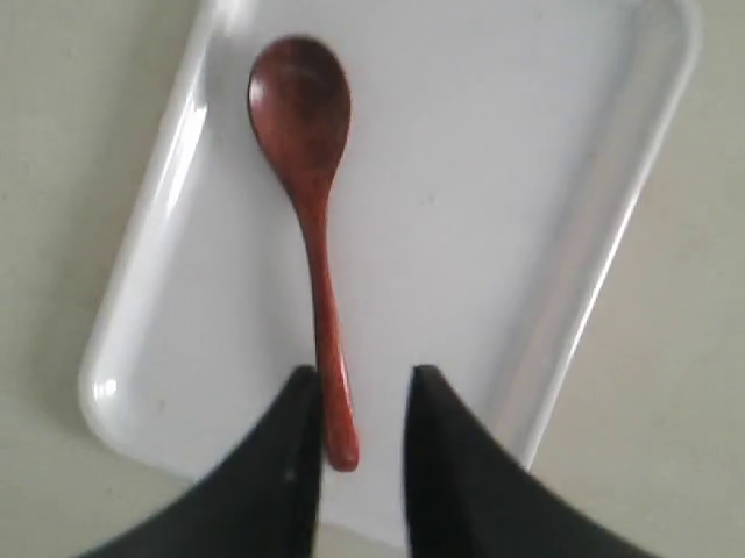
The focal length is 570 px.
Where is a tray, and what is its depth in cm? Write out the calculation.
Location: (489, 174)
Opposite edges: (156, 146), (599, 292)
Size in the image = √((599 - 156)² + (292 - 146)²) = 466 px
Physical size ≈ 20.0 cm
Distance from the camera = focal length × physical size / size in the image = 570 × 20.0 / 466 = 24.5 cm
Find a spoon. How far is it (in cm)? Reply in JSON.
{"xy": [312, 209], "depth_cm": 24.0}
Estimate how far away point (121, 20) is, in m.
0.24
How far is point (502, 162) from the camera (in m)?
0.25
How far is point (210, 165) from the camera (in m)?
0.24
